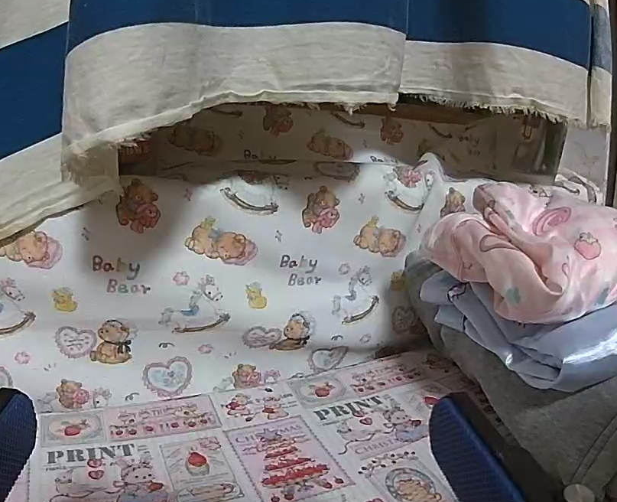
The distance between the lens and the surface at (73, 428) is 25.2 centimetres.
Of the two, the surface at (188, 439) and the surface at (411, 9), the one nearest the camera is the surface at (188, 439).
The camera sees the surface at (560, 255) at a depth of 23.3 centimetres.
Out of the surface at (351, 474) and the surface at (74, 33), closest to the camera is the surface at (74, 33).
Judging by eye, the surface at (123, 282) is 28.0 centimetres from the camera.
In the real scene, the surface at (123, 282) and the surface at (560, 255) are separated by 26.0 centimetres, point to point.
Straight-line distance, the surface at (74, 33) to the surface at (73, 428): 22.8 centimetres.
